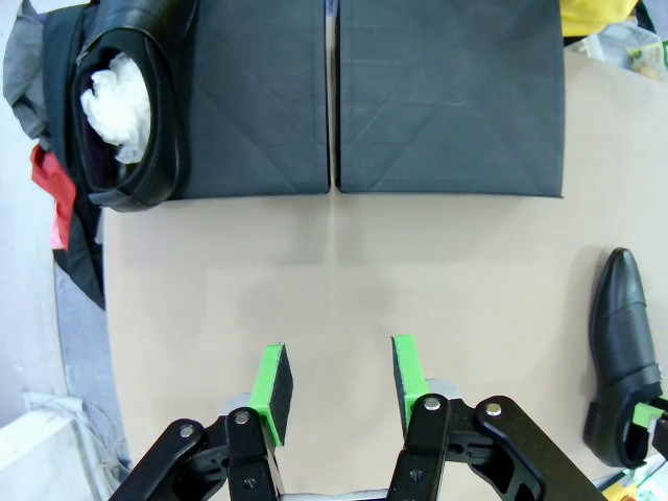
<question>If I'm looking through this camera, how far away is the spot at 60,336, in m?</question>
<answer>about 1.273 m</answer>
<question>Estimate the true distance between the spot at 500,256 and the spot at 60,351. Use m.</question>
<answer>about 1.667 m</answer>
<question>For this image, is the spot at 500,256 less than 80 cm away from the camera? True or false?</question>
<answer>true</answer>
